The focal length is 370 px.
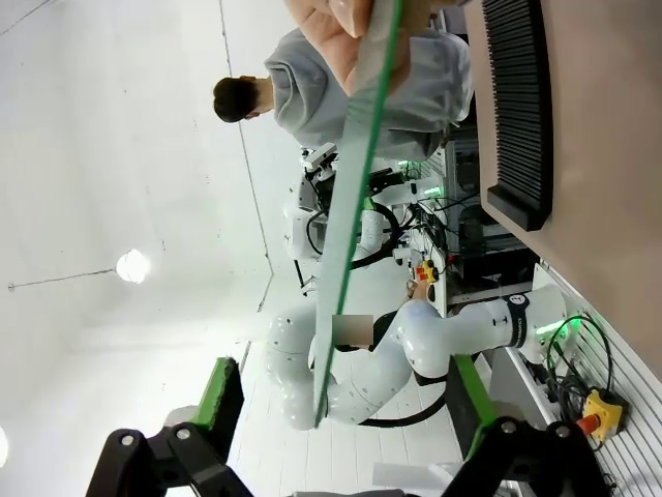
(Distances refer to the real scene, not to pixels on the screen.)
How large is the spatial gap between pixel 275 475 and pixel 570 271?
265.9 centimetres

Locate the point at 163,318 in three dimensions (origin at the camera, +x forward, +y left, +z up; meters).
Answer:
(4.468, 2.177, -0.812)

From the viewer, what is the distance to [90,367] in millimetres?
3581

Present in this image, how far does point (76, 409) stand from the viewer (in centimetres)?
296.9

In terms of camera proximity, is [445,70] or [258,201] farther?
[258,201]

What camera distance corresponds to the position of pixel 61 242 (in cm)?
415.0

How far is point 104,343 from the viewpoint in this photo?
3997 millimetres

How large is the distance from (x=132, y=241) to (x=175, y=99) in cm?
210.1

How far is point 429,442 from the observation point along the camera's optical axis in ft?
8.51

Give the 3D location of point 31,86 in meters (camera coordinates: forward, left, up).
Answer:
(3.348, 3.925, 2.212)

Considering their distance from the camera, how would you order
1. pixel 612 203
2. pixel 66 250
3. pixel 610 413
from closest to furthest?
pixel 612 203
pixel 610 413
pixel 66 250

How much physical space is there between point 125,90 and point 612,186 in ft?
16.95

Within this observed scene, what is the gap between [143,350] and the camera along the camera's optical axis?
388.9cm

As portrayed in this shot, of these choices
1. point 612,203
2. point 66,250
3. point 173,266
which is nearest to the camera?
point 612,203

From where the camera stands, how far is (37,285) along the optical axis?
366.2 cm

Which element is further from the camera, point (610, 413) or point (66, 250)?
point (66, 250)

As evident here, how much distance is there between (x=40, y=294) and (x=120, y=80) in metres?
2.94

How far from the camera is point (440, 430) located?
2678 millimetres

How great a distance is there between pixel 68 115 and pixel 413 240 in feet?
15.86

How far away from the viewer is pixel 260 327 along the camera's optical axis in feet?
13.88

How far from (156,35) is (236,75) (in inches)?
48.40

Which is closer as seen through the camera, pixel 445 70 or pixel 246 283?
pixel 445 70

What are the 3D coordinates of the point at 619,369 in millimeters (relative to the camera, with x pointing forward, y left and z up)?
(541, -552, -218)
